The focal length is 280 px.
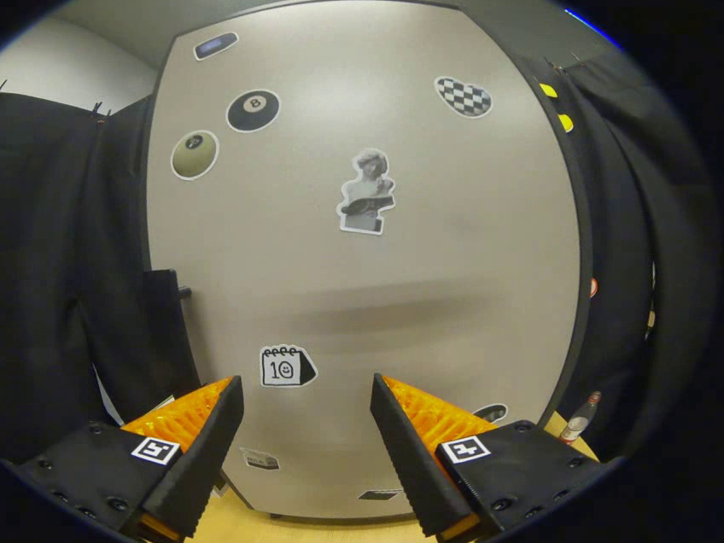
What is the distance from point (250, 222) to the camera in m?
0.19

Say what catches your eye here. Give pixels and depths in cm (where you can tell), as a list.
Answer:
- light wooden floor [289, 540]
- shoe cabinet door [375, 294]: 19.5 cm
- small dark handle [176, 288]

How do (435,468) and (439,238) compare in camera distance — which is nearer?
(435,468)

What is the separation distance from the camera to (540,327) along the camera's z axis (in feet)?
0.65

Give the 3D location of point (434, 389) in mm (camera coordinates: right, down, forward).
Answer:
(61, 107, 201)

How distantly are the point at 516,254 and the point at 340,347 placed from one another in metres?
0.15

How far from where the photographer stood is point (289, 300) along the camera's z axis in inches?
7.72

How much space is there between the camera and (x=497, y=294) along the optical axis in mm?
194

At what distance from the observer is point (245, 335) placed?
0.20 m

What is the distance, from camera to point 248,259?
19.4 centimetres

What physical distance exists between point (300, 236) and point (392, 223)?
0.213ft

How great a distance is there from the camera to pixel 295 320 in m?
0.20

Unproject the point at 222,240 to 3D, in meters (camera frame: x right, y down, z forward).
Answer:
(-0.105, -0.028, 0.193)

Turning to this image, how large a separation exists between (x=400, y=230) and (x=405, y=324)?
7.6cm

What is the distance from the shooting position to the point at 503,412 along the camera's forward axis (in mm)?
205

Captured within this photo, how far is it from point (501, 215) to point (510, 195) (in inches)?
0.84
